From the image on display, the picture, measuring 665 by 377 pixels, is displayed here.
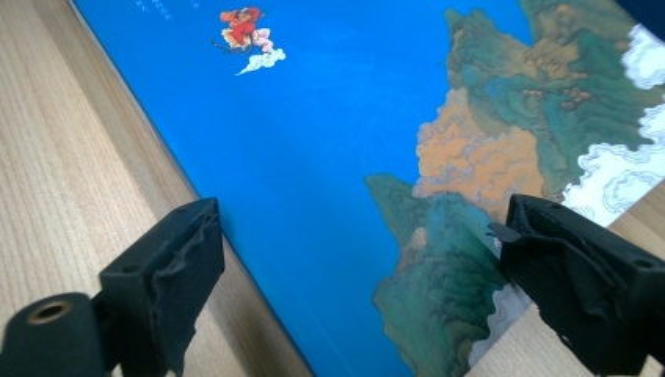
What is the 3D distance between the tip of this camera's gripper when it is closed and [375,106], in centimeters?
3.6

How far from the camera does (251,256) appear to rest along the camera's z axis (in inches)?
3.43

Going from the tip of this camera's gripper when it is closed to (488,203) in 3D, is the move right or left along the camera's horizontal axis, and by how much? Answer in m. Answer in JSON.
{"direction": "right", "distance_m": 0.039}

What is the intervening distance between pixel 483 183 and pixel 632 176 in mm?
50

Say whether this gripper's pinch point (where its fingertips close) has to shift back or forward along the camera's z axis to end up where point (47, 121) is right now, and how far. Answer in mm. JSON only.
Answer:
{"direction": "forward", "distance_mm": 29}

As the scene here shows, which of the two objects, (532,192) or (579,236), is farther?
(532,192)

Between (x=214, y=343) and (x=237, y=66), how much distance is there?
9.4 cm

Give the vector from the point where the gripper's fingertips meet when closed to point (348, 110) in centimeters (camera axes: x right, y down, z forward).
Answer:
(-0.3, -3.3, 0.5)

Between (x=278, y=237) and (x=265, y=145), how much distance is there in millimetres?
31

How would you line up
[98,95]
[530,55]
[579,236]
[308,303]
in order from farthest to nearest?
[98,95] > [530,55] > [308,303] > [579,236]

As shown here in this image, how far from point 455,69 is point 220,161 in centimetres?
8.2

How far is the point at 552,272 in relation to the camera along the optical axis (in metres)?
0.072

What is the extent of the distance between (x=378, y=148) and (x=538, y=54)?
0.066m

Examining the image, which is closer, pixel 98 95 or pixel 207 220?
pixel 207 220

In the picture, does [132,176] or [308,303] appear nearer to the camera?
[308,303]

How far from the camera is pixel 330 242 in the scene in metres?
0.097

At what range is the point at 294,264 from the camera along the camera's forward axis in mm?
94

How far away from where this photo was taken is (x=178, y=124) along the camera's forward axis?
110 mm

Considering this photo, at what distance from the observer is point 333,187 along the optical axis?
10.5 centimetres

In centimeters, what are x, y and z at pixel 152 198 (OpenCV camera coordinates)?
(-6.8, 0.4, 13.0)

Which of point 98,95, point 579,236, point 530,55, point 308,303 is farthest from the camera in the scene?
point 98,95

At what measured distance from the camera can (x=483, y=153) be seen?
0.373 ft

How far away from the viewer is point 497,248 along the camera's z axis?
3.42 inches

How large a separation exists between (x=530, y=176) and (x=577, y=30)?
6.2 cm

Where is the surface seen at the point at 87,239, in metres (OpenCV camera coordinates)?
(-0.086, 0.018, 0.119)

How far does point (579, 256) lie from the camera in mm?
65

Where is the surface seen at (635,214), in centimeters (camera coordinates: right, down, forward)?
(13.9, 1.2, 15.4)
